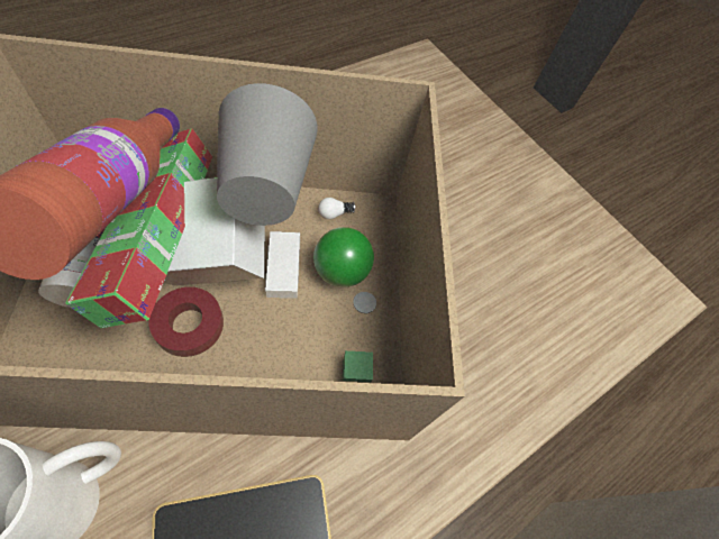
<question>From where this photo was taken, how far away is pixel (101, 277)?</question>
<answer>Pixel (101, 277) sits about 0.352 meters away.</answer>
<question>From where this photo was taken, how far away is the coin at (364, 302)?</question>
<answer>The coin at (364, 302) sits about 0.502 meters away.</answer>
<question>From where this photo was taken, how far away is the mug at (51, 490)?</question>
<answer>The mug at (51, 490) sits about 0.313 meters away.</answer>
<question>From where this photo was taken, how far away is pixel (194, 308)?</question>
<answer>Pixel (194, 308) sits about 0.470 meters away.</answer>
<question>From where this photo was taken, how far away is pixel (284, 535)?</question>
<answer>Pixel (284, 535) sits about 0.384 meters away.</answer>
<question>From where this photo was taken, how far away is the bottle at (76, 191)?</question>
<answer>The bottle at (76, 191) sits about 0.278 meters away.</answer>
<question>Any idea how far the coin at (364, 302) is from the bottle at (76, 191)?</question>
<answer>Around 0.297 meters.</answer>
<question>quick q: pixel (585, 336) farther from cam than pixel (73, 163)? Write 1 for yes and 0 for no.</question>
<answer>1</answer>
